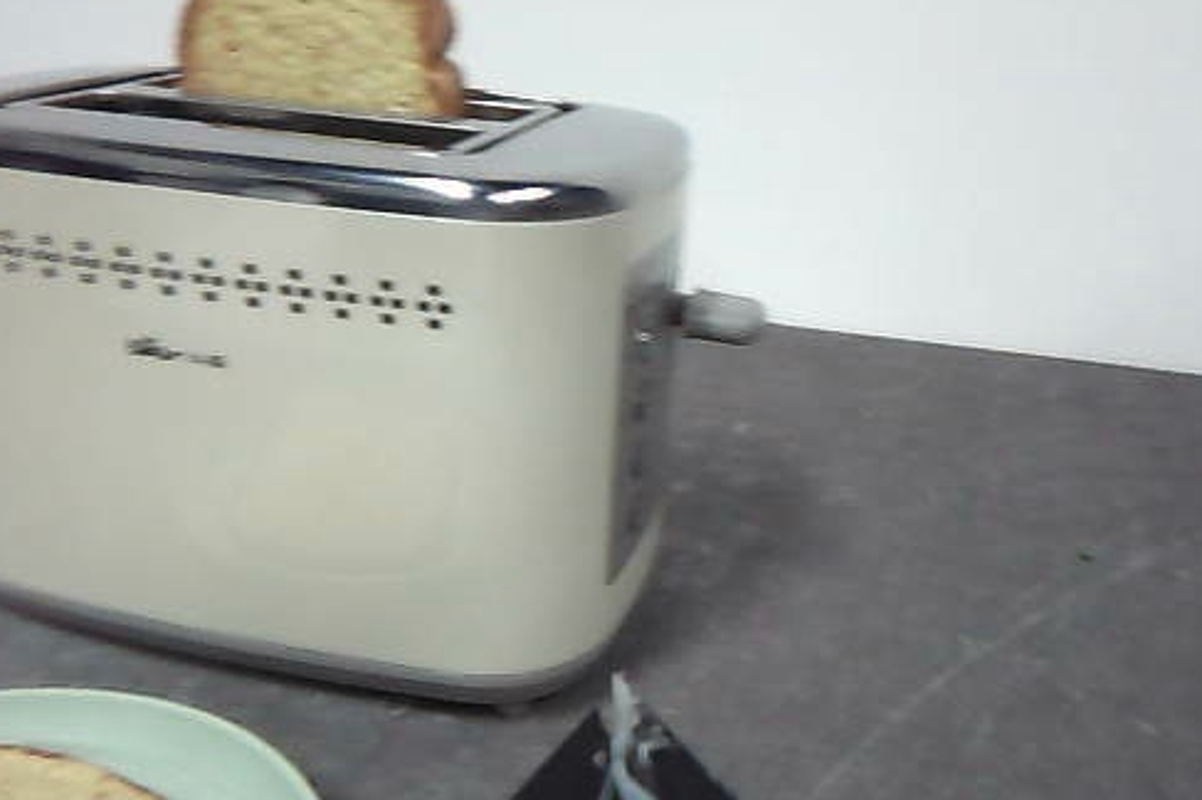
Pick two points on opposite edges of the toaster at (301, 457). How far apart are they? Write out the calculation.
Physical size ≈ 18.3 cm
Opposite edges: (287, 667), (325, 113)
Apparent size = √((325 - 287)² + (667 - 113)²) = 555 px
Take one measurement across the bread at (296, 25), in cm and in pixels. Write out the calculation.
Physical size ≈ 9.5 cm
Opposite edges: (185, 16), (450, 38)
Apparent size = √((450 - 185)² + (38 - 16)²) = 266 px
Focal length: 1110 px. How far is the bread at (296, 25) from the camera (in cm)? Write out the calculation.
Distance from the camera = focal length × physical size / apparent size = 1110 × 9.5 / 266 = 39.6 cm
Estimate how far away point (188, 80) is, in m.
0.393
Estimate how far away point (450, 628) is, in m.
0.354
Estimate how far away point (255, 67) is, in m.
0.386
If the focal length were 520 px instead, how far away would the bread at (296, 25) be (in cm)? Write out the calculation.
Distance from the camera = focal length × physical size / apparent size = 520 × 9.5 / 266 = 18.6 cm
